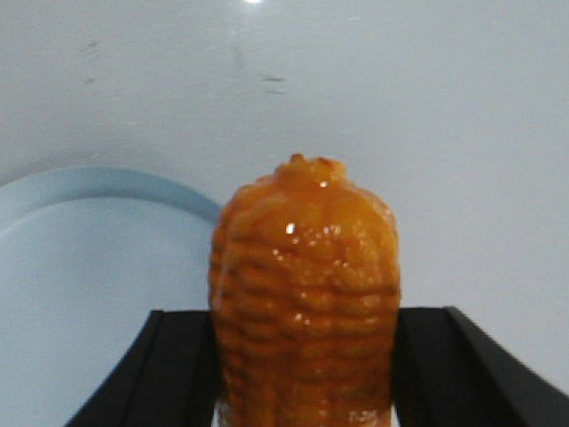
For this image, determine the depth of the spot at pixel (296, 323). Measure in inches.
3.9 inches from the camera.
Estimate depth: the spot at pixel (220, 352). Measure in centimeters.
11.0 centimeters.
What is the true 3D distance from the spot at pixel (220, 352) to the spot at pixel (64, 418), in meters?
Around 0.180 meters, point to point.
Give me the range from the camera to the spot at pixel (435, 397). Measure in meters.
Close to 0.090 meters.
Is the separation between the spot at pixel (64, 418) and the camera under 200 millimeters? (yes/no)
no
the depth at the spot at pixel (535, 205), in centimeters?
Estimated at 27.8 centimeters.
